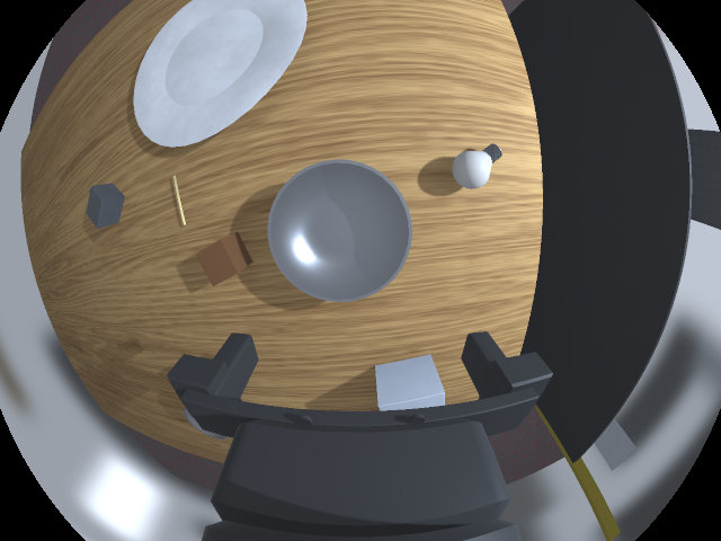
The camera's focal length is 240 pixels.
How far back from the lens is the point at (154, 127) in centimetres? Digits only.
=> 17.9
I want to know how far the bulb @ (474, 166) is from the block @ (224, 258). In centimetres, please. Digits only.
=> 25.2
Tell me how far into the scene the plate @ (215, 67) sits, measured from the camera. In centimetres, please. Digits only.
=> 17.0
Determine whether the block @ (224, 258) or the point at (88, 266) is closer to the camera.
=> block @ (224, 258)
Camera distance of the bowl @ (339, 230) in centimetres? Digits only.
=> 23.8
